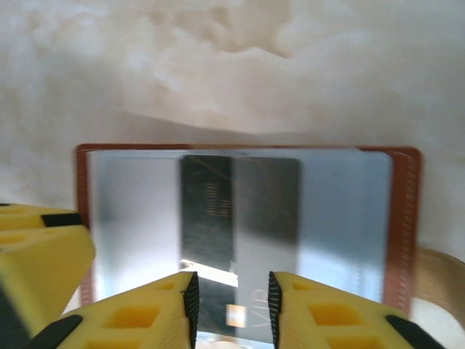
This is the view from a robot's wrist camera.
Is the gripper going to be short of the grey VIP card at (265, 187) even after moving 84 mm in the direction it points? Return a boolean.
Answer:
False
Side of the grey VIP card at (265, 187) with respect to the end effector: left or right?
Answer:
Right
